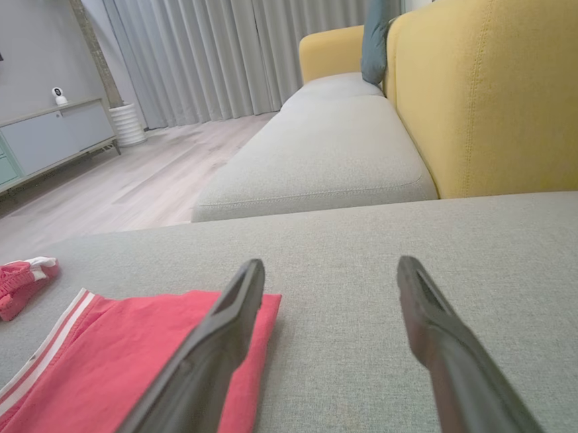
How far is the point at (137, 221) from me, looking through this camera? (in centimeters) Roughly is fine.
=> 166
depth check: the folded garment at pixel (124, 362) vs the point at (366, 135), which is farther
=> point at (366, 135)
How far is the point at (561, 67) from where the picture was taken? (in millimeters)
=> 460
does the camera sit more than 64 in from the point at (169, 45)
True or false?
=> True
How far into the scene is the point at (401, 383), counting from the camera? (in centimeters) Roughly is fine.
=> 23
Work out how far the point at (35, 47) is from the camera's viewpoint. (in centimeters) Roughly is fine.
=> 288
